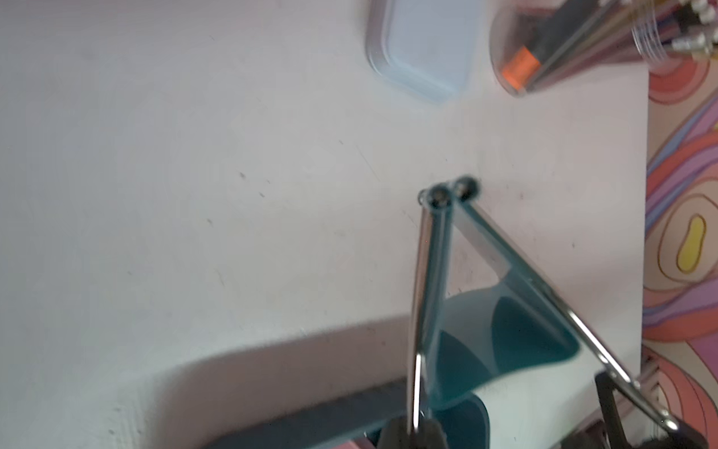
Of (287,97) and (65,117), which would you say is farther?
(287,97)

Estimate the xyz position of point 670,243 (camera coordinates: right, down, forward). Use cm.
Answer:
(53.8, 3.1, 59.0)

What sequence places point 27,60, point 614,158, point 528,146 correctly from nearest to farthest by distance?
1. point 27,60
2. point 528,146
3. point 614,158

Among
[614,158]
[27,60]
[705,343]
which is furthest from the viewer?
[705,343]

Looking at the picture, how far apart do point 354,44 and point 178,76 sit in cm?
12.6

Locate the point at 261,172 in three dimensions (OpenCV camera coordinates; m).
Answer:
(-0.063, -0.033, 0.273)

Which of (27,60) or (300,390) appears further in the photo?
(300,390)

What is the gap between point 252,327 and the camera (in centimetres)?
27.9

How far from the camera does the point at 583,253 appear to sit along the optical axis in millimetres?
477

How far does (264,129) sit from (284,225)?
63 millimetres

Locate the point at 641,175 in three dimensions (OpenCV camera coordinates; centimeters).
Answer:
(44.3, -7.1, 54.1)

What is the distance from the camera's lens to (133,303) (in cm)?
24.5

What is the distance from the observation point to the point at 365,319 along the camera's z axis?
1.059 feet

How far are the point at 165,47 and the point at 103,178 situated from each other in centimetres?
7.8

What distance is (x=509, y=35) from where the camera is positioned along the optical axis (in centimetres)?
36.9

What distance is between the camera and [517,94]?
0.388 m

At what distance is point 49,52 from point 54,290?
115 mm

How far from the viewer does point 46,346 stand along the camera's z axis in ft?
0.748

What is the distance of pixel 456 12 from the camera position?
305mm

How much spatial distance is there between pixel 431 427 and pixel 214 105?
9.00 inches

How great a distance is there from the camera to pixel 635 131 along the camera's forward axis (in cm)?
52.1

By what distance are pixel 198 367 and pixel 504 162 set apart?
322 mm

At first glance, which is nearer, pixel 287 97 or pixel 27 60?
pixel 27 60
